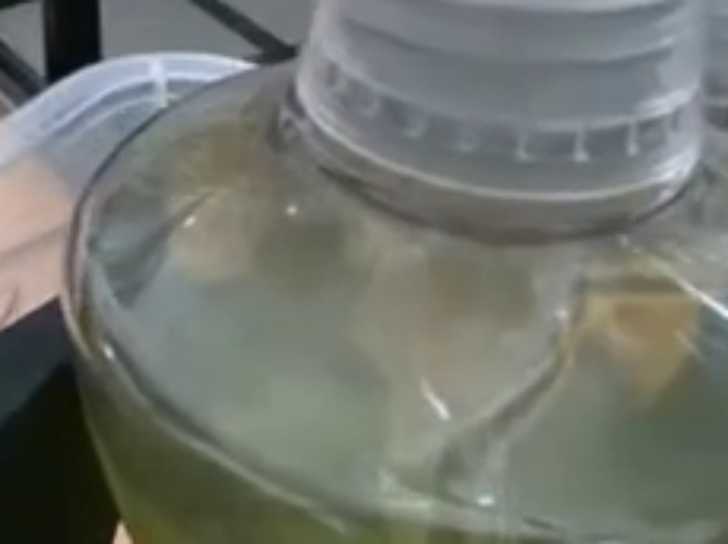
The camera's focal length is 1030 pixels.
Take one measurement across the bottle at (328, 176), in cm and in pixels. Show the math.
Physical size ≈ 5.1 cm
Endpoints: (73, 234), (697, 95)
Apparent size = √((697 − 73)² + (234 − 95)²) = 639 px
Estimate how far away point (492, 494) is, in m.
0.068
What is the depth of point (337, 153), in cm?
7.6
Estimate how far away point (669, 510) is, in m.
0.068
